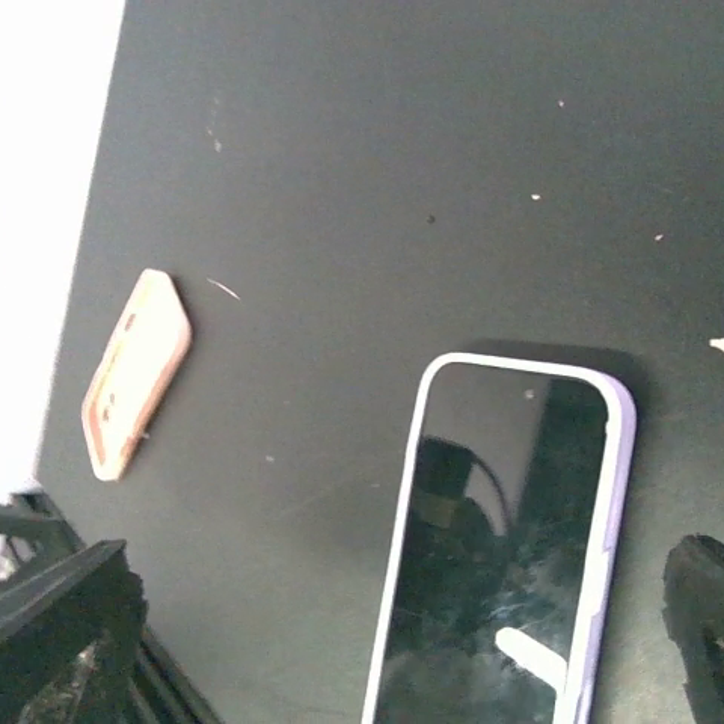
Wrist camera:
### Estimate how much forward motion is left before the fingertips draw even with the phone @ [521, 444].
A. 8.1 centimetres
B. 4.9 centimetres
A.

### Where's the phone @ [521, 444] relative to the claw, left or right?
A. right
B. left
A.

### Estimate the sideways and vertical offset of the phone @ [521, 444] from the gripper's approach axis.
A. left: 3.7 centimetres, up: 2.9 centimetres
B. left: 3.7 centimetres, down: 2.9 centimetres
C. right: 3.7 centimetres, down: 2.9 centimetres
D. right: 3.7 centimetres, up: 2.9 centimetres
C.

